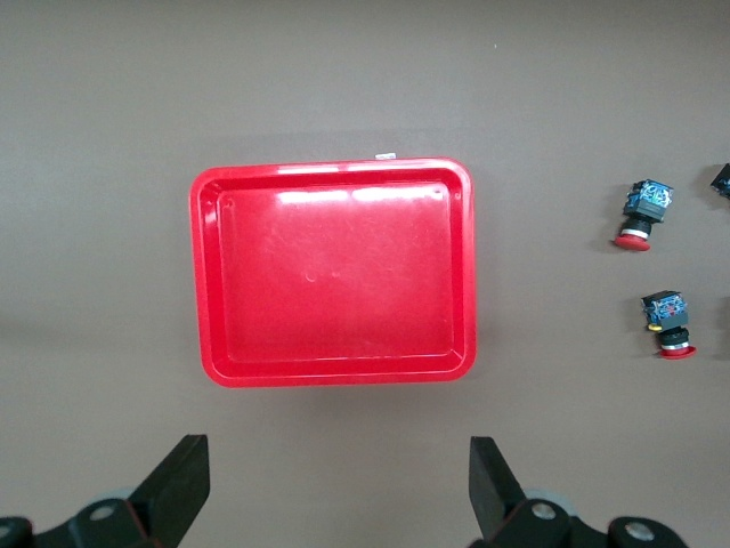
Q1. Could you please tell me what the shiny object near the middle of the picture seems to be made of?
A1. It seems to be made of plastic.

Q2. Tell me the distance from the camera to the red tray at 338,274. I need it in millimeters. No need to be exact. Reply in plain English.
A2. The camera is separated from the red tray at 338,274 by 562 mm.

Q3. Tell me if the spot at pixel 373,49 is beyond 1300 mm from the camera. Return a boolean.
A3. False

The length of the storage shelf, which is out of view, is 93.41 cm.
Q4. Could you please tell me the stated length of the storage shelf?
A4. 93.41 cm

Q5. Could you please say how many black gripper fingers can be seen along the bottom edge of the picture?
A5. There are two black gripper fingers.

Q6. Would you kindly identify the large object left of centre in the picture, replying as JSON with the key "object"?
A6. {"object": "red tray"}

Q7. I'd like the distance from the camera to the spot at pixel 529,139. I need it in millimeters. No need to be exact. Reply in plain English.
A7. The depth of the spot at pixel 529,139 is 542 mm.

